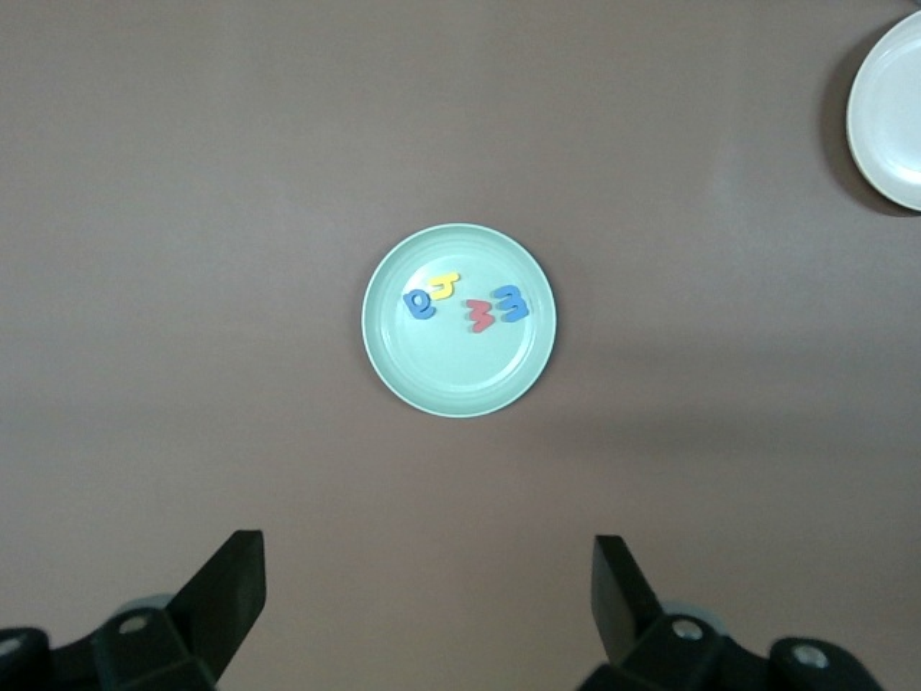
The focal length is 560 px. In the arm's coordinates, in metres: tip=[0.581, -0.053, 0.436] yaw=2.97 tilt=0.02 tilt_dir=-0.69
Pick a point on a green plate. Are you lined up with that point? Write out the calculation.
Green plate: pixel (455, 363)
Going straight down, the gripper lands at: (464, 379)
Offset right in the picture ~ -0.009 m
Offset up in the picture ~ 0.017 m
Picture right, in the arm's axes = (cos(yaw), sin(yaw)) = (cos(2.97), sin(2.97)) = (-0.985, 0.171)
Picture up, in the arm's axes = (-sin(yaw), cos(yaw)) = (-0.171, -0.985)
Move = offset right * picture right + offset up * picture up = -0.009 * (-0.985, 0.171) + 0.017 * (-0.171, -0.985) = (0.006, -0.018) m
New position = tip + move = (0.581, -0.053) + (0.006, -0.018) = (0.587, -0.071) m
Distance to move = sqrt(0.006**2 + (-0.018)**2) = 0.019 m
Lined up (within 0.02 m)? 0.019 < 0.02, so yes
